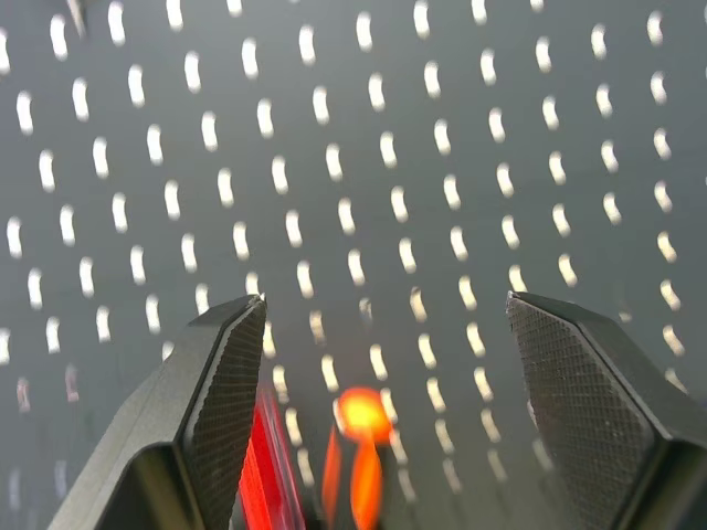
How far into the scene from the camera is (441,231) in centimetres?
17.2

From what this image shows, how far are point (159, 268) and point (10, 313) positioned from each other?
0.059m

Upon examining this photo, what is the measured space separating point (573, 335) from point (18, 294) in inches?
7.40

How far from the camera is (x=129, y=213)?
165mm

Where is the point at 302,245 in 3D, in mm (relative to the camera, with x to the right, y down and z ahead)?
(-20, -8, 170)

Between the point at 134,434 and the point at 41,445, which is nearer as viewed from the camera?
the point at 134,434

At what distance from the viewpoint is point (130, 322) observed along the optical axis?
6.57 inches

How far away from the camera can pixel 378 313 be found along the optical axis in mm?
173

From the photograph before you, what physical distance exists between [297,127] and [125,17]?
74mm

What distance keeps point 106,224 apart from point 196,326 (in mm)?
109

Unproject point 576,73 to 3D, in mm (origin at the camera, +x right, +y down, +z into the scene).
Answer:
(86, -75, 167)

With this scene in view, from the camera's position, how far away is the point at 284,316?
0.170 m

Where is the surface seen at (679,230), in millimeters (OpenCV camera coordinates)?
(135, -15, 177)

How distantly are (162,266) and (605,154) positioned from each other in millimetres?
180

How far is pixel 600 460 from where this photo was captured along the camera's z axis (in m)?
0.069

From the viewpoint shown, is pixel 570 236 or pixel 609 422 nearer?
pixel 609 422

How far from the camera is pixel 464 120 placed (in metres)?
0.168

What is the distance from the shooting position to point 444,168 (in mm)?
170

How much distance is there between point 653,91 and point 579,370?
15.2 centimetres

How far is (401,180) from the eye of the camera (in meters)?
0.170
